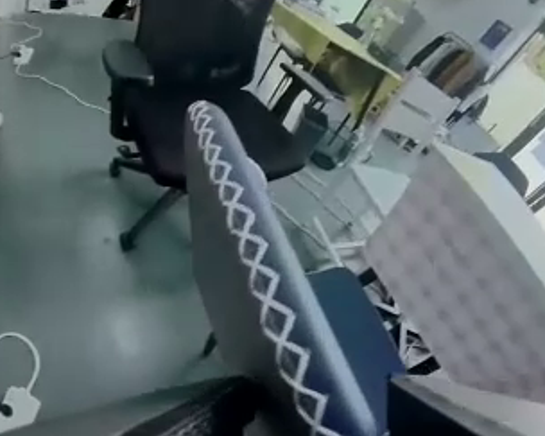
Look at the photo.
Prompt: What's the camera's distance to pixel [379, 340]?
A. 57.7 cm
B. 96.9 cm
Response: A

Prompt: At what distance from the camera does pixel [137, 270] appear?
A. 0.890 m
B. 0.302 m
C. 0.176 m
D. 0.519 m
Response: A

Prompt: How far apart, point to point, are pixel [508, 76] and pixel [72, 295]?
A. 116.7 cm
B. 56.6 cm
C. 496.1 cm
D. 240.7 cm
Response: C

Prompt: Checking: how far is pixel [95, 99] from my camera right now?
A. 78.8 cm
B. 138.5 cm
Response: B

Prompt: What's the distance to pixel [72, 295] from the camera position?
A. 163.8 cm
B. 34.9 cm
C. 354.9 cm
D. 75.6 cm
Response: D

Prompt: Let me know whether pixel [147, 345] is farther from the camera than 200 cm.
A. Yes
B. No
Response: B

